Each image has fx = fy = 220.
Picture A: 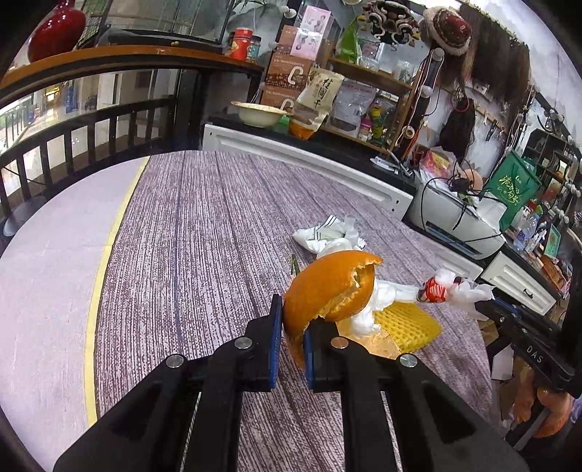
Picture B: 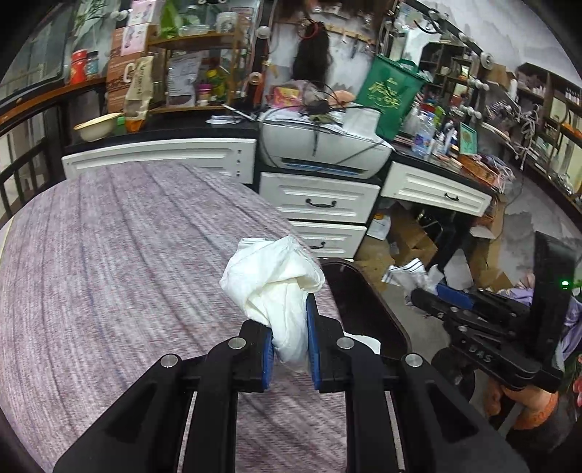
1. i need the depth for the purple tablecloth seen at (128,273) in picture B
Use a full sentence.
The depth of the purple tablecloth seen at (128,273) in picture B is 8.1 inches.
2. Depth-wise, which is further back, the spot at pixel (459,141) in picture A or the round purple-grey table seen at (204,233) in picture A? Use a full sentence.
When the spot at pixel (459,141) in picture A and the round purple-grey table seen at (204,233) in picture A are compared by camera distance, the farther is the spot at pixel (459,141) in picture A.
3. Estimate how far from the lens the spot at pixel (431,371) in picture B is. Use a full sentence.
The spot at pixel (431,371) in picture B appears at a camera distance of 2.2 inches.
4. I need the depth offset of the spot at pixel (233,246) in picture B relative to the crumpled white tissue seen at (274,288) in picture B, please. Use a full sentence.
How much farther the spot at pixel (233,246) in picture B is than the crumpled white tissue seen at (274,288) in picture B from the camera: 6.3 inches.
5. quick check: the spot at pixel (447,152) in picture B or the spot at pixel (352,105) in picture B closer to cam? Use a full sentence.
Comparing the spot at pixel (447,152) in picture B with the spot at pixel (352,105) in picture B, the nearer to the camera is the spot at pixel (352,105) in picture B.
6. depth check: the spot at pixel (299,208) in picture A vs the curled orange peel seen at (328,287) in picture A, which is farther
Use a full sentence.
Between the spot at pixel (299,208) in picture A and the curled orange peel seen at (328,287) in picture A, the one lying at greater depth is the spot at pixel (299,208) in picture A.
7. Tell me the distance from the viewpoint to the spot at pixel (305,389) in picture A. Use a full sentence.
Relative to the camera, the spot at pixel (305,389) in picture A sits at a depth of 6.2 inches.
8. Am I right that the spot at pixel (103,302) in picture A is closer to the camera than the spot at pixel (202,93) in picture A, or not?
Yes.
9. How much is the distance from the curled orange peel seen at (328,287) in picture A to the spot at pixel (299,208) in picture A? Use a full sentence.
As the crow flies, the curled orange peel seen at (328,287) in picture A to the spot at pixel (299,208) in picture A is 11.9 inches.
